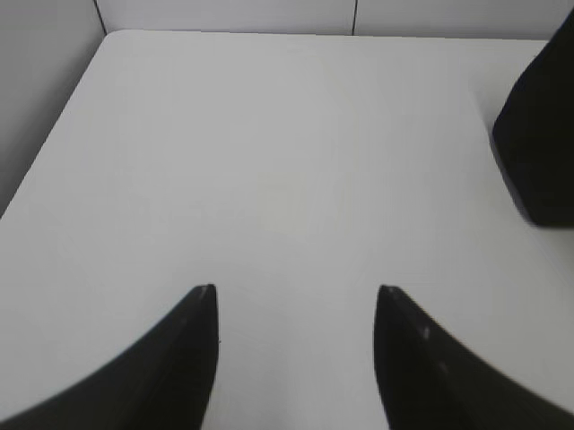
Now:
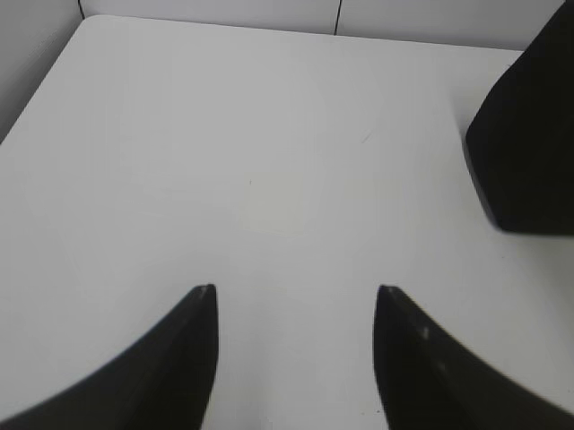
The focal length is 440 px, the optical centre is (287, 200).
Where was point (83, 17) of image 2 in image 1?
[106, 33]
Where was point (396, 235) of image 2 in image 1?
[425, 234]
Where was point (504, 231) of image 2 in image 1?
[538, 226]
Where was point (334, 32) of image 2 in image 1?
[351, 33]
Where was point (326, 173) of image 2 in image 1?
[350, 174]
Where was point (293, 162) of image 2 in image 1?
[316, 165]
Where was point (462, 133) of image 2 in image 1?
[489, 128]
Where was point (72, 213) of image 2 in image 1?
[103, 224]
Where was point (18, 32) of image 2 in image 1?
[44, 51]
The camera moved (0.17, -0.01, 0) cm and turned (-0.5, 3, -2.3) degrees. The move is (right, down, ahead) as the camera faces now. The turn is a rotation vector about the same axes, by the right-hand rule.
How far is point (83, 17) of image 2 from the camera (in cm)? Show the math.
Match in image 1: (106, 33)
Lens distortion: small
Without the rotation = (106, 33) rotated by (0.5, -3, 2.3) degrees = (85, 17)
Parallax in x = 85 - 83 = 2 px, too small to triangulate
Estimated depth ≈ 65.0 cm
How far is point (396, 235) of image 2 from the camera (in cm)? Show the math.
Match in image 1: (425, 234)
Lens distortion: small
Without the rotation = (425, 234) rotated by (0.5, -3, 2.3) degrees = (399, 235)
Parallax in x = 399 - 396 = 3 px, too small to triangulate
Estimated depth ≈ 40.4 cm
